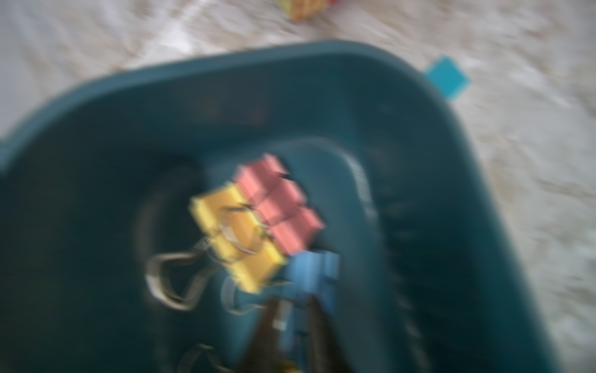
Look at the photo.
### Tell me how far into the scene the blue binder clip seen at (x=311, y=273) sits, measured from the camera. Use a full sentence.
The photo places the blue binder clip seen at (x=311, y=273) at a depth of 110 mm.

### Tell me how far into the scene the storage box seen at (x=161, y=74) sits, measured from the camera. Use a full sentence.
The storage box seen at (x=161, y=74) has a depth from the camera of 68 mm.

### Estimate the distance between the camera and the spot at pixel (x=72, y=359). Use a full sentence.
Measured from the camera, the spot at pixel (x=72, y=359) is 69 mm away.

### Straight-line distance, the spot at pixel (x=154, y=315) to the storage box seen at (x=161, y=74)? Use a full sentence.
The storage box seen at (x=161, y=74) lies at a distance from the spot at pixel (x=154, y=315) of about 106 mm.

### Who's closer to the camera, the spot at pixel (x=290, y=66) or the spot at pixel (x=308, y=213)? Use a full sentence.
Between the spot at pixel (x=290, y=66) and the spot at pixel (x=308, y=213), the one more in the foreground is the spot at pixel (x=290, y=66).

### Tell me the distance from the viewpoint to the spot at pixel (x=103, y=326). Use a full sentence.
From the viewpoint of this photo, the spot at pixel (x=103, y=326) is 83 mm away.

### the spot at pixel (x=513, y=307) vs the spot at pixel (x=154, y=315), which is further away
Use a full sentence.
Between the spot at pixel (x=513, y=307) and the spot at pixel (x=154, y=315), the one lying at greater depth is the spot at pixel (x=154, y=315).

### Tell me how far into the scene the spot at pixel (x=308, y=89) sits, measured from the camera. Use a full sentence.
Relative to the camera, the spot at pixel (x=308, y=89) sits at a depth of 97 mm.

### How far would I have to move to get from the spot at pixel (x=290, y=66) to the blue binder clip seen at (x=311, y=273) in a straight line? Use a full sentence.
A string stretched from the spot at pixel (x=290, y=66) to the blue binder clip seen at (x=311, y=273) would measure 92 mm.

